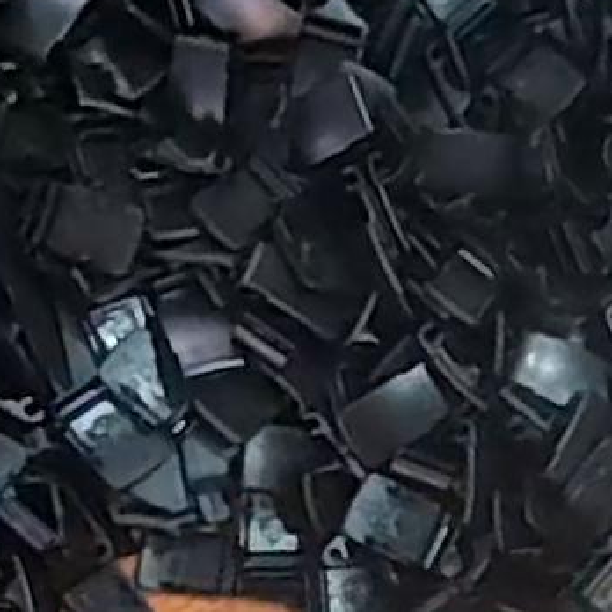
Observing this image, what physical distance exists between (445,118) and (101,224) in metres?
0.069

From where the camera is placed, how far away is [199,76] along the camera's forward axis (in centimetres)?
25.9

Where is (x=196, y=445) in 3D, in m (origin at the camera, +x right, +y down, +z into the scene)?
(-0.020, 0.026, 0.231)

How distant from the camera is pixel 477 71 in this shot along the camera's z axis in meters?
0.251

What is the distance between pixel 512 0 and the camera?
24.9cm

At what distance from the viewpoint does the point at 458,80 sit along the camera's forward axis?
24.8 centimetres

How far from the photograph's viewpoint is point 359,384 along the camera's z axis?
0.770 ft

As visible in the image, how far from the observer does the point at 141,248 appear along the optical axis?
0.775 feet

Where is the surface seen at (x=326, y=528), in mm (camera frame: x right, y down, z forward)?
(4, 41, 228)

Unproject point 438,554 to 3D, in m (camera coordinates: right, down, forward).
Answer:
(0.025, 0.046, 0.228)

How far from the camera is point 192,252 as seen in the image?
0.773 feet

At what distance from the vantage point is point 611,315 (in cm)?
23.7

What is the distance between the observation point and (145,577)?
0.238 meters
